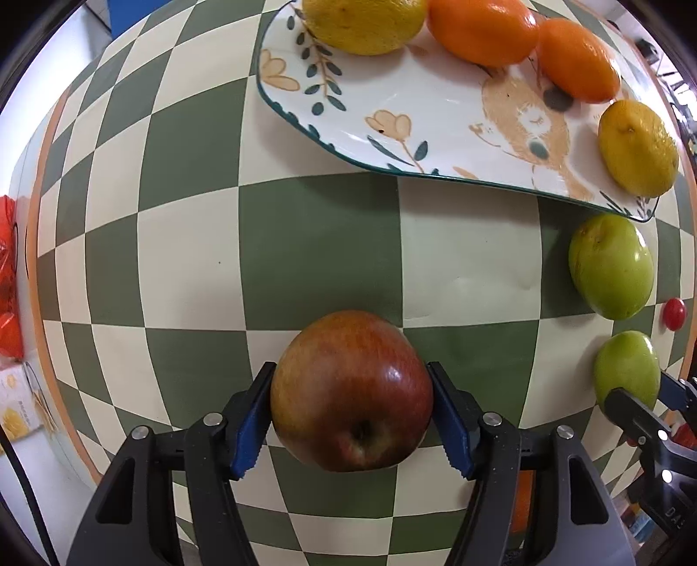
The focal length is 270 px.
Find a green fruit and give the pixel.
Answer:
[610, 265]

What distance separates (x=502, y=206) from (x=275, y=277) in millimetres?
117

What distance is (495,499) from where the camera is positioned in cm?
3.9

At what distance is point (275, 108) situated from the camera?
8.5 centimetres

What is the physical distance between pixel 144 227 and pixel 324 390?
14.8 cm

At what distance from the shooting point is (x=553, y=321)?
11.7 centimetres

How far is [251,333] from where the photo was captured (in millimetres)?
128

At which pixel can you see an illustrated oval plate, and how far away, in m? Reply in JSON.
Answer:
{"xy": [414, 130], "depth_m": 0.100}

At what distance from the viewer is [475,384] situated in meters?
0.124

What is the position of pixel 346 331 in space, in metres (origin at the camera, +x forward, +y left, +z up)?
(0.079, 0.001, -0.011)

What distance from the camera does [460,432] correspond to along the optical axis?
0.066m

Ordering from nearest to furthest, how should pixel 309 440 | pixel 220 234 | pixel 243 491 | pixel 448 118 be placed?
pixel 309 440
pixel 448 118
pixel 220 234
pixel 243 491

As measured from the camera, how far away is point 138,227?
0.125 m

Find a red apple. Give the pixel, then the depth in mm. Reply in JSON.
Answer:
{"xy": [350, 392], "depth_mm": 69}

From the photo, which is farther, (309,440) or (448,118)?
(448,118)

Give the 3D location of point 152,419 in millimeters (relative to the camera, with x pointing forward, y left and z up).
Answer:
(144, 149, -94)

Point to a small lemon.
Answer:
[636,147]

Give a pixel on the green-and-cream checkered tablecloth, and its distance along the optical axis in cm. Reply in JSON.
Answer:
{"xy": [304, 243], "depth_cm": 12.0}

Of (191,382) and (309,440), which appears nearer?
(309,440)

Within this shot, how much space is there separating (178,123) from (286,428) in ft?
0.581

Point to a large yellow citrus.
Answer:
(363, 24)

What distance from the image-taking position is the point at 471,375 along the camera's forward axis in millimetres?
123

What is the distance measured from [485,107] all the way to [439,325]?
115 mm
